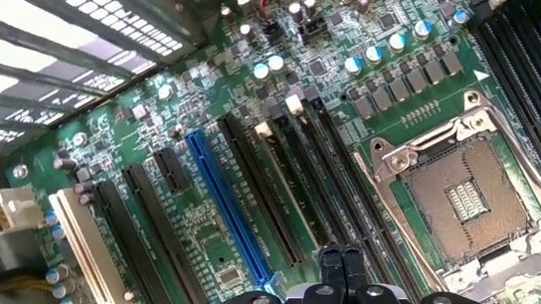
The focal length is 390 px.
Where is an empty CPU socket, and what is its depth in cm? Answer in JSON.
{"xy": [470, 196], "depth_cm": 20.8}
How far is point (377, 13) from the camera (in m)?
0.214
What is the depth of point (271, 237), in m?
0.217
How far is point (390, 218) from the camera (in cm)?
21.0
